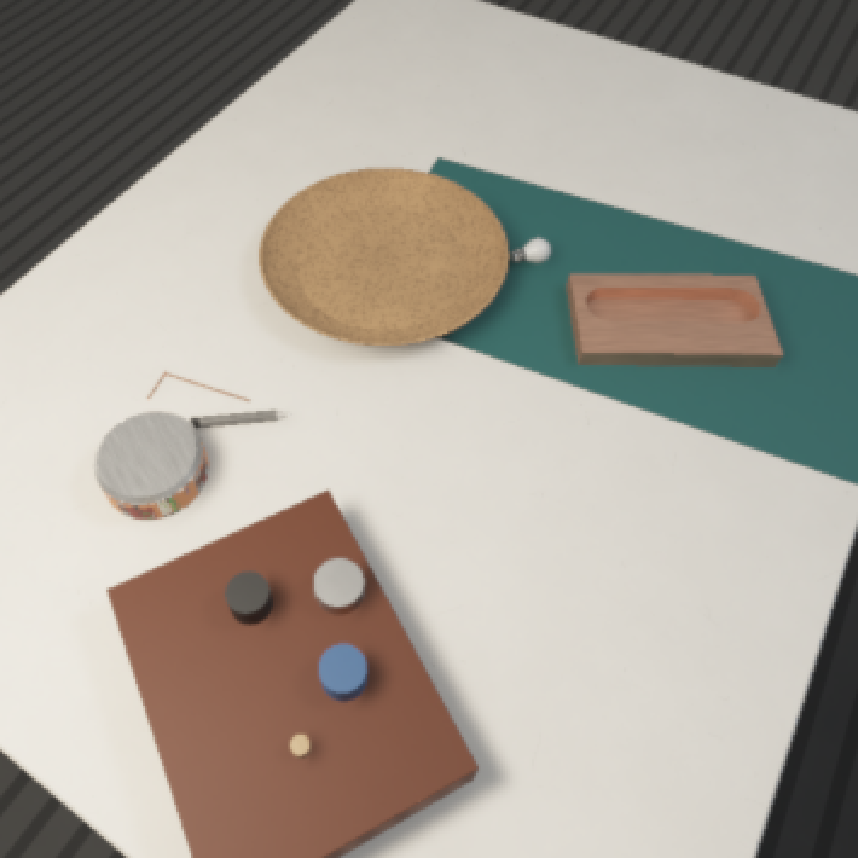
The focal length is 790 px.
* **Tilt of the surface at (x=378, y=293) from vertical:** 90°
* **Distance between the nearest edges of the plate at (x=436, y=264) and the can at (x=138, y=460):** 13.5 cm
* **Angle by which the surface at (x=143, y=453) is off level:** 0°
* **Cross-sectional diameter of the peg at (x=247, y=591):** 2.9 cm
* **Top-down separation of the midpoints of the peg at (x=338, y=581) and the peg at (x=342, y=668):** 5.8 cm
